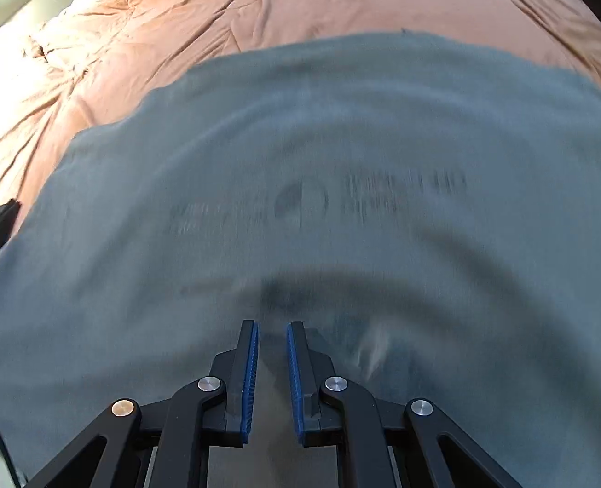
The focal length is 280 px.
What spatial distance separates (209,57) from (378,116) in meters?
0.247

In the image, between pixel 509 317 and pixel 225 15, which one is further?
pixel 225 15

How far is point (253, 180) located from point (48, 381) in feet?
0.816

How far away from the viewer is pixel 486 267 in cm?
13.0

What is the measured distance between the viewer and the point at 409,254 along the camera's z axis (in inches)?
5.74

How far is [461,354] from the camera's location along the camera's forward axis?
0.120m

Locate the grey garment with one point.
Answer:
(322, 154)

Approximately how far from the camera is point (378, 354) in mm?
130

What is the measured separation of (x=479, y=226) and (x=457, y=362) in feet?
0.230

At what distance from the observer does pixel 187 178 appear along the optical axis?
196 millimetres

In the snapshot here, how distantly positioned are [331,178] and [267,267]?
0.214ft

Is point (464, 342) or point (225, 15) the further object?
point (225, 15)

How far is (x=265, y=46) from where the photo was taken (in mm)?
276

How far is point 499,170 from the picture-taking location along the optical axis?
14.2cm

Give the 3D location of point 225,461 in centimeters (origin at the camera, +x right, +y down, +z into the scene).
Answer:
(-3.6, 11.2, 11.9)

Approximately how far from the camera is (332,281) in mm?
152

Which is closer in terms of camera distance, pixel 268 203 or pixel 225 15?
pixel 268 203

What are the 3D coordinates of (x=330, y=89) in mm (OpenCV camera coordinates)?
(24, -112, 195)
